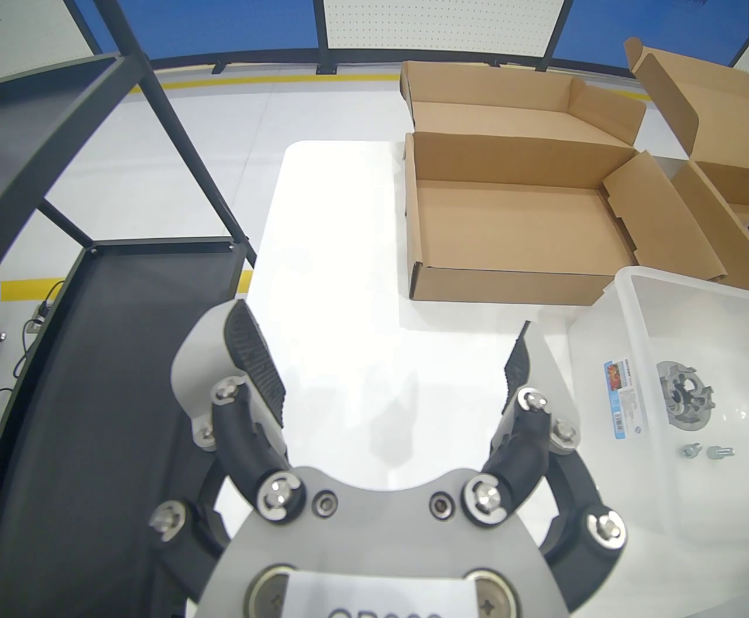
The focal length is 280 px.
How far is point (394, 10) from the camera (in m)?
1.584
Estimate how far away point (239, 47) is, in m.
1.692
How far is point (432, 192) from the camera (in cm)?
39.1
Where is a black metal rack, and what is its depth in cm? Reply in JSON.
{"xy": [97, 440], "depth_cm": 39.3}
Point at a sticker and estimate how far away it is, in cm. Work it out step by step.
Location: (620, 380)
Endpoints: (618, 361), (630, 436)
Size in the image = √((630 − 618)² + (436 − 361)²) = 76 px
Physical size ≈ 5.8 cm
Distance from the camera = focal length × physical size ÷ size in the image = 280 × 5.8 ÷ 76 = 21.4 cm
